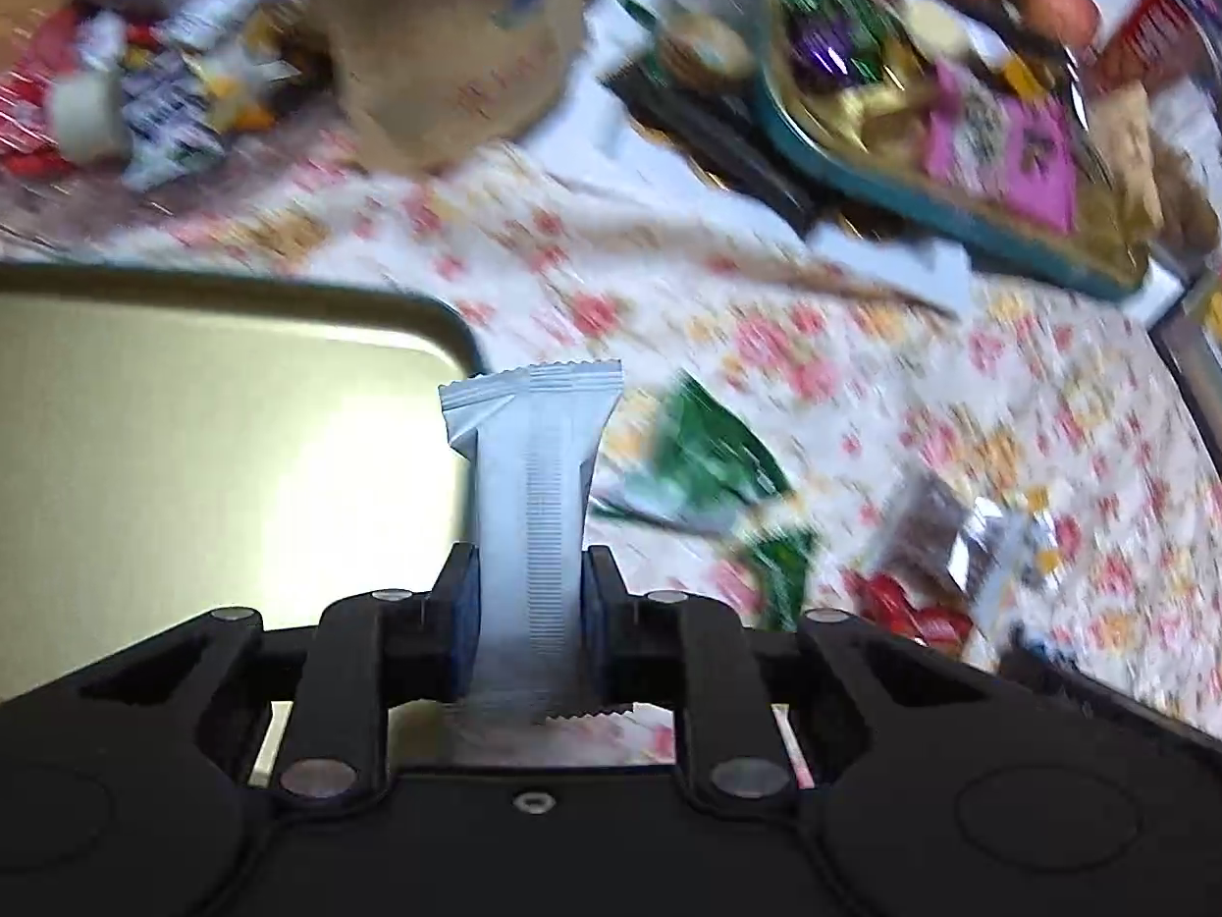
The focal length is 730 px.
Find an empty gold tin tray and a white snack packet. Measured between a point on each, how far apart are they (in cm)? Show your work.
Empty gold tin tray: at (138, 459), depth ~ 27.6 cm
White snack packet: at (531, 479), depth ~ 14.5 cm
Gap in the image plane ~ 16.8 cm
Depth gap = 27.6 - 14.5 = 13.1 cm
Distance = sqrt(gap in the image plane**2 + depth gap**2) = sqrt(16.8**2 + 13.1**2) = 21.3 cm
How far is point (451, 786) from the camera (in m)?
0.060
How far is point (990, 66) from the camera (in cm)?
31.7
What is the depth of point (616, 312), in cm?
32.3
